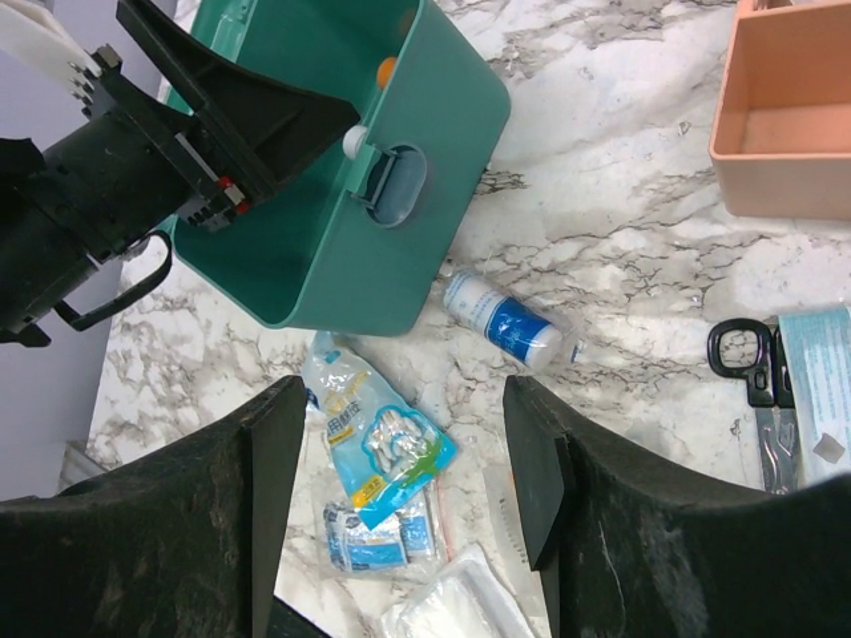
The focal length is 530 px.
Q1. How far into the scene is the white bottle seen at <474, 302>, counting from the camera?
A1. 343 mm.

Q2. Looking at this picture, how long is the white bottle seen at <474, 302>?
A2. 86 mm.

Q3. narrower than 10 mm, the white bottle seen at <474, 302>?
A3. No.

